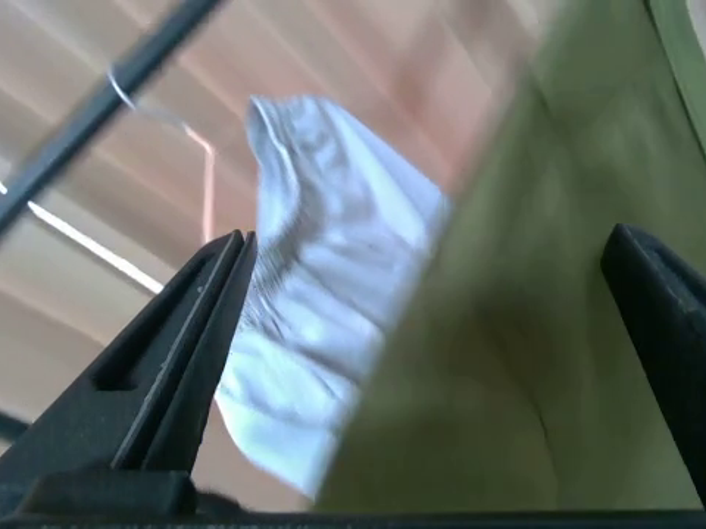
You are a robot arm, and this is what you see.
1. From this vantage point, how far off is pixel x=274, y=224 in inches?
approximately 15.0 inches
2. What is the depth value of pixel x=508, y=38 in inches?
approximately 31.1 inches
3. Compute the depth of pixel x=256, y=27 in camera coordinates. I need it in inches.
approximately 24.5 inches
4. Which object has the greater depth, pixel x=3, y=278 or pixel x=430, y=152?
pixel x=430, y=152
5. Find the distance between pixel x=418, y=124 and the camera. I need it in inches.
approximately 30.7 inches
6. What's the depth of pixel x=289, y=393 in this frame in inches?
approximately 12.4 inches
